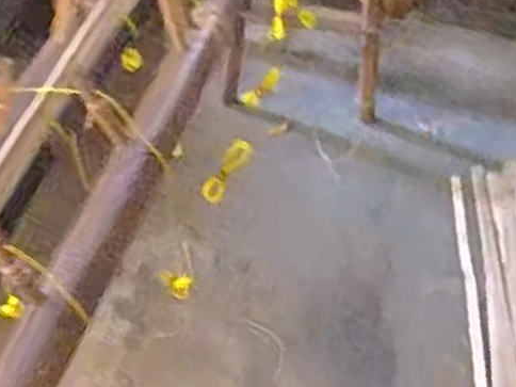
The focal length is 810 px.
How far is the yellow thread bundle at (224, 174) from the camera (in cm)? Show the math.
Edges: (246, 140), (206, 201)
Real size ≈ 8.6 cm
Apparent size = √((246 - 206)² + (201 - 140)²) = 73 px
Depth = focal length × real size / apparent size = 810 × 8.6 / 73 = 95.4 cm
